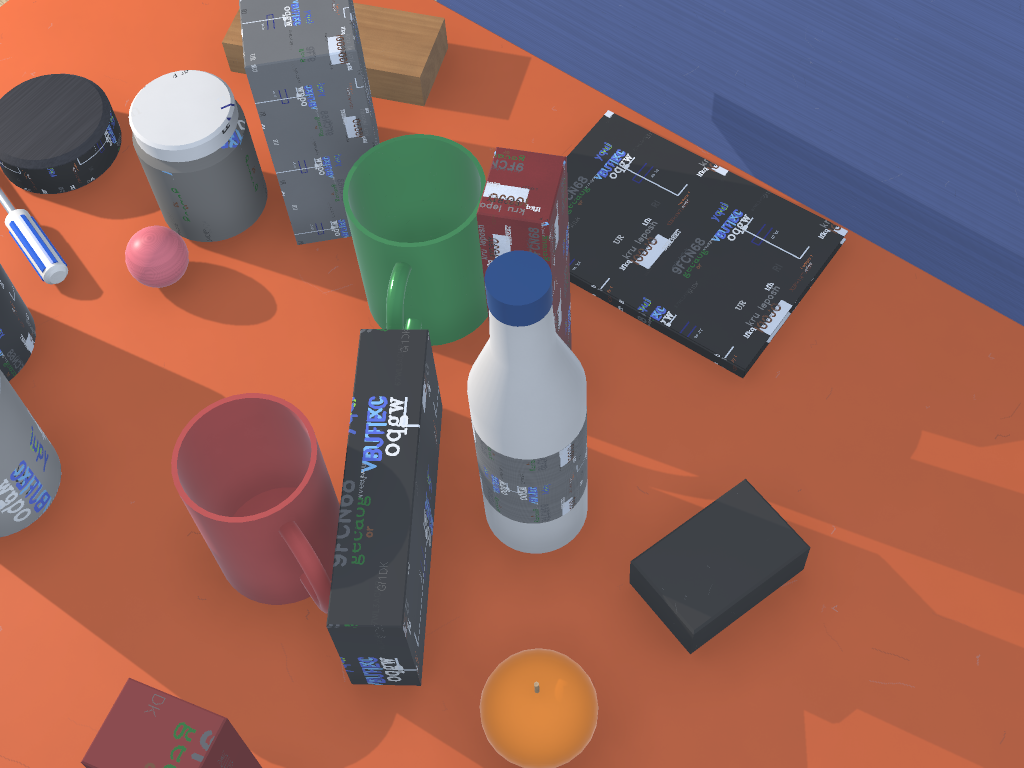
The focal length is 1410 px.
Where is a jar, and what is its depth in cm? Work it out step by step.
Location: (198, 155)
Edges: (165, 74), (233, 236)
Span in the image = sqrt((233 - 165)**2 + (236 - 74)**2) = 176 px
Real span ~ 11.1 cm
Depth = focal length * real span / span in the image = 1410 * 11.1 / 176 = 88.9 cm
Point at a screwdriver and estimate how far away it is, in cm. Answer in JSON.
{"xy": [34, 243], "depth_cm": 92.3}
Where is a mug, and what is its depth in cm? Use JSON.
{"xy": [414, 209], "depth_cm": 89.8}
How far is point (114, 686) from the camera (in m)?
0.782
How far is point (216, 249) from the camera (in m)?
0.935
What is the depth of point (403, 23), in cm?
99.4
